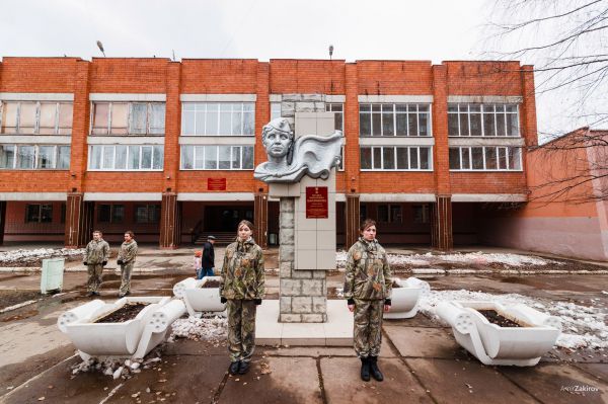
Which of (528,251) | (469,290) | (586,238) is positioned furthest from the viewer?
(528,251)

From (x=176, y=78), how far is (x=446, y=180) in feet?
64.0

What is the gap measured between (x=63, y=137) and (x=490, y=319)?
2525 centimetres

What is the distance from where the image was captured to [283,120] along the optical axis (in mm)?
5871

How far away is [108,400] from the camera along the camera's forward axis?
10.9 ft

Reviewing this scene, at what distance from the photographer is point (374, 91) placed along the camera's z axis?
20672 mm

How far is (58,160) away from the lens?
20078mm

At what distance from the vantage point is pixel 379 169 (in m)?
20.5

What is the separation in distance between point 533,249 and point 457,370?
64.9ft

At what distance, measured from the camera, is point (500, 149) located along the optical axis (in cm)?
2064

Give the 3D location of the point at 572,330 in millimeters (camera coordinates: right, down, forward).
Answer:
(4974, 2388, 5539)

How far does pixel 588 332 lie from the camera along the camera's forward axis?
5.46 meters

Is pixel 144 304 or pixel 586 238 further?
pixel 586 238

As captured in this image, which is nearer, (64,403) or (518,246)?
(64,403)

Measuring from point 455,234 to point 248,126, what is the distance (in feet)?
63.2

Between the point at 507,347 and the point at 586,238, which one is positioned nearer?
the point at 507,347

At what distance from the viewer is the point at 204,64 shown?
2059 centimetres

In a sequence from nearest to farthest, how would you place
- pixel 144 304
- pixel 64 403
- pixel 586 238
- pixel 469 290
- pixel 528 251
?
pixel 64 403, pixel 144 304, pixel 469 290, pixel 586 238, pixel 528 251

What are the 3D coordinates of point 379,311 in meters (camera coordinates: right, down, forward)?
(0.97, 1.40, 3.83)

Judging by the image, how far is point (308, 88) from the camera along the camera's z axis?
66.6 ft

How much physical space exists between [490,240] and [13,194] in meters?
34.3

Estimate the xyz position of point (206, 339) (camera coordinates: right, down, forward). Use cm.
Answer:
(-165, 232, 504)

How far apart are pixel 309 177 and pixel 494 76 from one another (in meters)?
3.25
